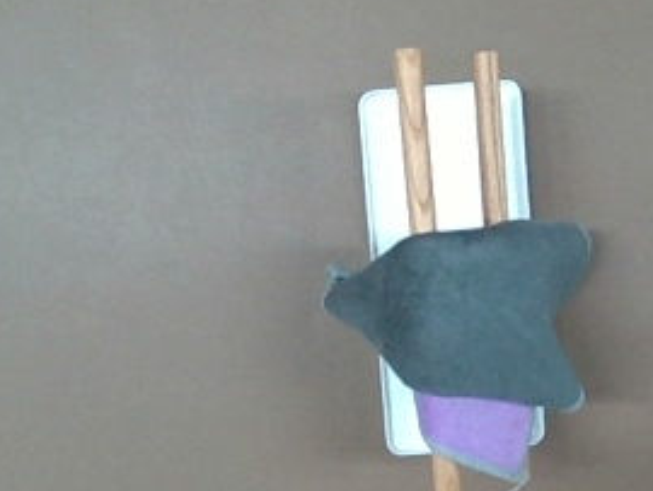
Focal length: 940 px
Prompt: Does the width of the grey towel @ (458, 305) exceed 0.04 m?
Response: Yes.

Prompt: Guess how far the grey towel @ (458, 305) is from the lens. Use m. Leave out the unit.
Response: 0.488

